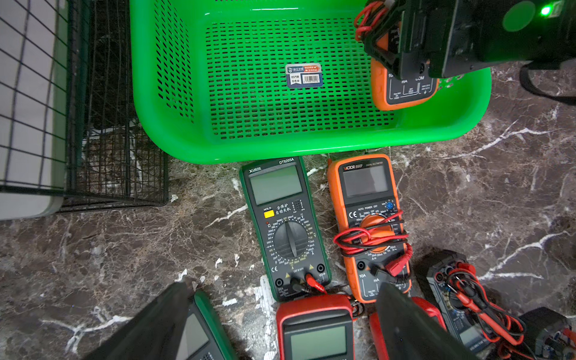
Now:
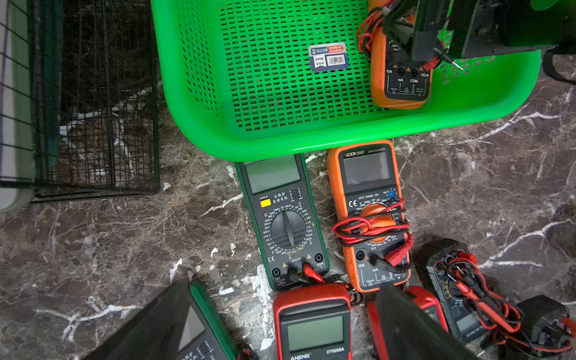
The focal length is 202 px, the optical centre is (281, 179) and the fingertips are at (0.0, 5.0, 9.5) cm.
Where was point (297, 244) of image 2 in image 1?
[299, 255]
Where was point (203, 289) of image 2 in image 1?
[207, 299]
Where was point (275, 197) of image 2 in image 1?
[278, 208]
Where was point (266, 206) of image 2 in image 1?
[269, 217]
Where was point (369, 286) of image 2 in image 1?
[371, 297]
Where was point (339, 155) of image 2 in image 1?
[339, 168]
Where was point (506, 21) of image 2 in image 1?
[481, 40]
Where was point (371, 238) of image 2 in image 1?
[372, 248]
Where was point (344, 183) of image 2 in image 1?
[344, 194]
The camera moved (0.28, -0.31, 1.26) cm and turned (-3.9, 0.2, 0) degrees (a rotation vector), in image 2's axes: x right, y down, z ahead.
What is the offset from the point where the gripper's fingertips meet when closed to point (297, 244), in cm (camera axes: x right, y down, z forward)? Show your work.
Match in image 1: (299, 255)
Lens distortion: small
Without the rotation = (299, 255) rotated by (3.9, -0.2, 0) degrees = (298, 240)
Parallax in y = 240 - 244 = -4 px, too small to triangulate
Depth by eye ≈ 25.0 cm
Right of the camera ≈ 2.0 cm
Down from the camera ≈ 7.6 cm
From the fingertips = (right, down, depth) - fingertips = (2.0, 7.6, 25.0) - (0.0, 5.0, 9.5) = (2.0, 2.6, 15.5) cm
Between the fingers? no
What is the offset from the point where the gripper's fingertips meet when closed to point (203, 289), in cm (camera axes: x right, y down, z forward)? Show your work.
Match in image 1: (207, 299)
Lens distortion: small
Without the rotation = (207, 299) rotated by (3.9, -0.2, 0) degrees = (209, 281)
Parallax in y = 281 - 289 = -8 px, too small to triangulate
Depth by eye ≈ 25.6 cm
Right of the camera ≈ -9.9 cm
Down from the camera ≈ 13.0 cm
From the fingertips = (right, down, depth) - fingertips = (-9.9, 13.0, 25.6) - (0.0, 5.0, 9.5) = (-9.9, 8.0, 16.1) cm
Between the fingers? no
